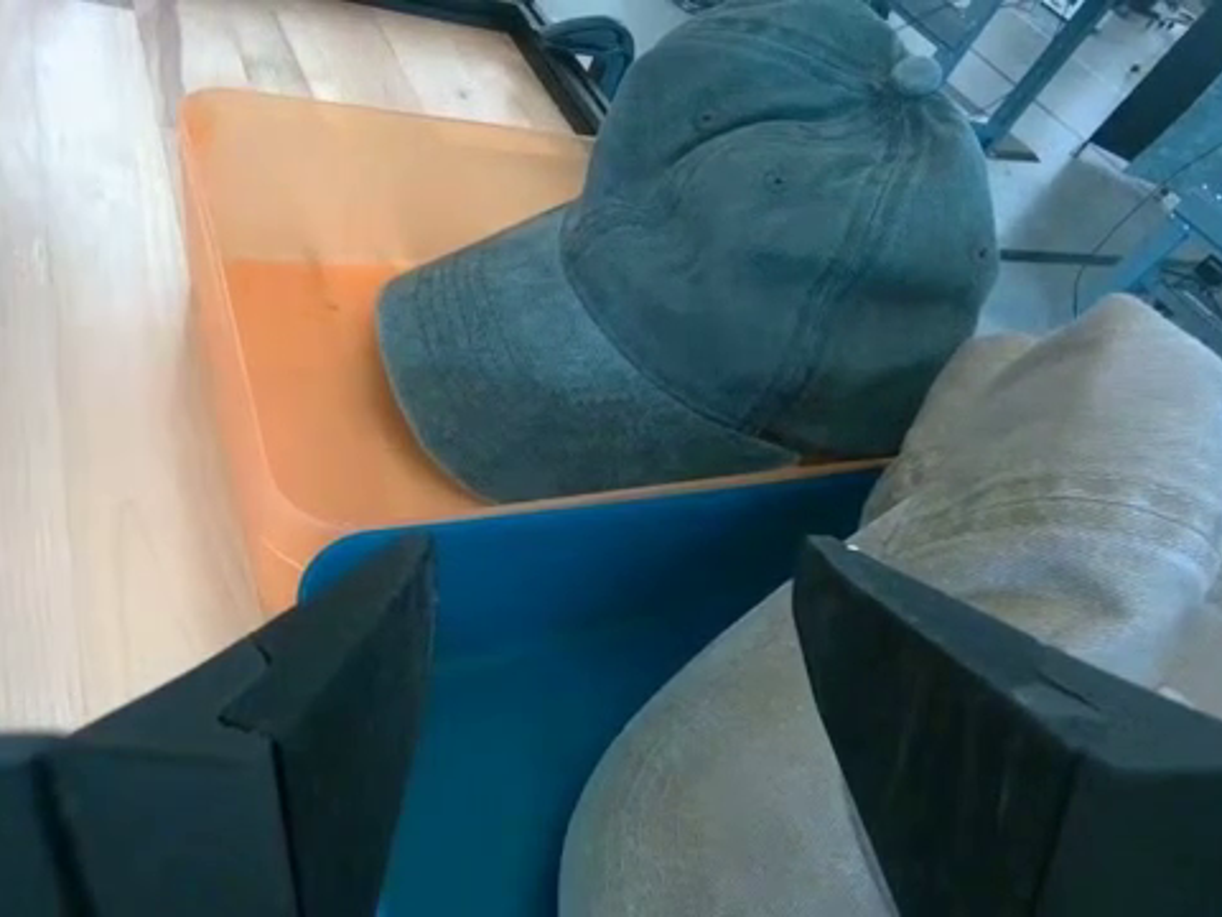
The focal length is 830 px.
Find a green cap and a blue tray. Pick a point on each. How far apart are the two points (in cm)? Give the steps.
Green cap: pixel (749, 255), depth ≈ 25.0 cm
Blue tray: pixel (543, 587), depth ≈ 24.3 cm
Offset across the image ≈ 11.7 cm
Depth offset = 25.0 - 24.3 = 0.7 cm
Straight-line distance = √(offset across the image² + depth offset²) = √(11.7² + 0.7²) = 11.7 cm
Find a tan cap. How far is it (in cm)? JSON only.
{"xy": [1052, 510], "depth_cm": 17.1}
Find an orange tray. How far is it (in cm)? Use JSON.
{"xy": [301, 304], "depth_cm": 32.9}
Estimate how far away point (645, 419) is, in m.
0.28
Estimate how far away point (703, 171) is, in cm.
25.3
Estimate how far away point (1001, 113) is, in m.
3.46
